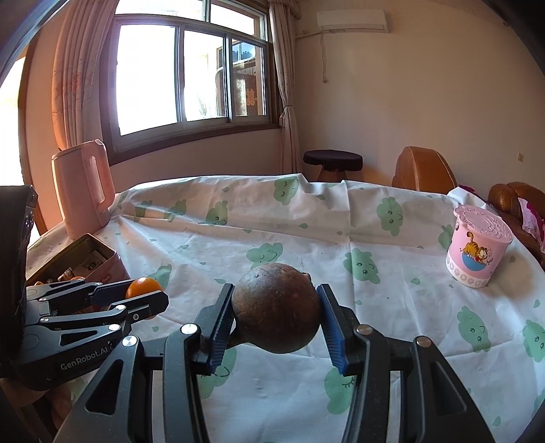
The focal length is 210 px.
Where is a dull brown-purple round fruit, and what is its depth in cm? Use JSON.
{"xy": [275, 302], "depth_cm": 8.9}
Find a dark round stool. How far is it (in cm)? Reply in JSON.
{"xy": [336, 162], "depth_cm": 178.2}
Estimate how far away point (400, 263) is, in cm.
23.8
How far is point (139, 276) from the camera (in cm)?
23.5
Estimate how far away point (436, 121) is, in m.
1.425
